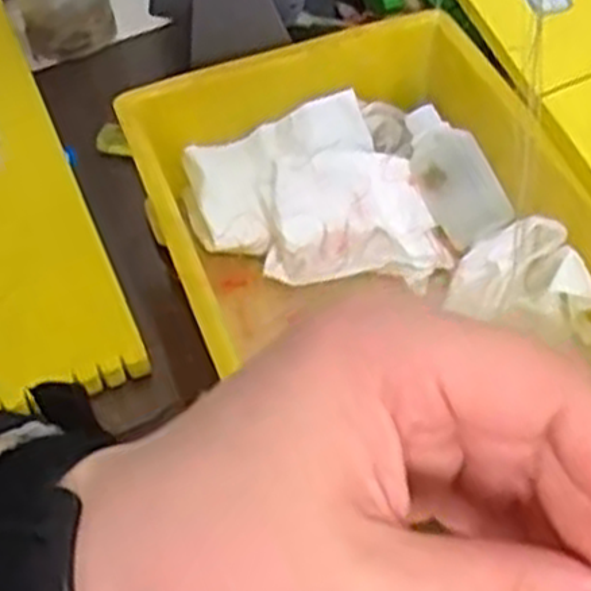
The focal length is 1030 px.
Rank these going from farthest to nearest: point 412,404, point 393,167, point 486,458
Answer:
1. point 393,167
2. point 486,458
3. point 412,404

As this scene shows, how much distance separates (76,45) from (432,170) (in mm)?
282

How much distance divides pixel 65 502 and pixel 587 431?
4.61 inches

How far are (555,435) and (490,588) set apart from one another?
34 mm

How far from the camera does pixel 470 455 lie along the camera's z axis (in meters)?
0.239

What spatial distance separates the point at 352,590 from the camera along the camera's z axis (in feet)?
0.696

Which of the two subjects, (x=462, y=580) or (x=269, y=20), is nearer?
(x=462, y=580)

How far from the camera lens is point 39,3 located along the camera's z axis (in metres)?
0.640

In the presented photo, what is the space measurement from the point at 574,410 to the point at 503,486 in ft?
0.141

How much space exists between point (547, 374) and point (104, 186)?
43.5cm

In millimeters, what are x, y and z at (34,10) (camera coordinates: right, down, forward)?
(-166, -181, 643)

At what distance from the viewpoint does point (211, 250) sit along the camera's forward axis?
50.4 centimetres

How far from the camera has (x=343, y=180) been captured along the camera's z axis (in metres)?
0.503

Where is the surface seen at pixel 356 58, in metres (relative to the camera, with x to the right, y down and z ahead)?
(0.032, -0.124, 0.532)

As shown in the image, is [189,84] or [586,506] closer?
[586,506]

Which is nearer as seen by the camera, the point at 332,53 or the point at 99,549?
the point at 99,549

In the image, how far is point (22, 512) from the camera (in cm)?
23.8

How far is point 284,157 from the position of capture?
0.508 metres

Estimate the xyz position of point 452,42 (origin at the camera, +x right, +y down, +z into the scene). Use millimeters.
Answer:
(81, -131, 528)

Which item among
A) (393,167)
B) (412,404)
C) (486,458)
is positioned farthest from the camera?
(393,167)

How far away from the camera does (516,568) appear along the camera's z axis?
212 mm

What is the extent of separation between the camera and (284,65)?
52.4 centimetres

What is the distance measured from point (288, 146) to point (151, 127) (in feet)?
0.231
